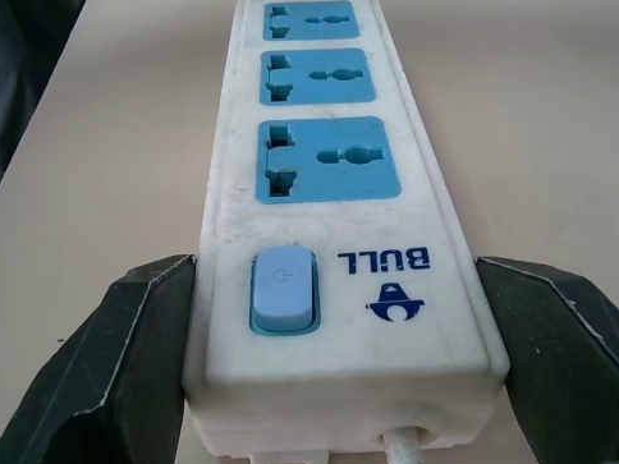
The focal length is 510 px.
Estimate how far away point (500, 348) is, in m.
0.083
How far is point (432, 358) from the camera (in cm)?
8.1
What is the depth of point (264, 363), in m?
0.081
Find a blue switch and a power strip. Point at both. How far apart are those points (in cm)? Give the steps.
Blue switch: at (284, 270), depth ≈ 9.0 cm
Power strip: at (344, 327), depth ≈ 8.5 cm
Gap in the image plane ≈ 1.4 cm
Depth gap = 9.0 − 8.5 = 0.5 cm
Straight-line distance = √(gap in the image plane² + depth gap²) = √(1.4² + 0.5²) = 1.5 cm
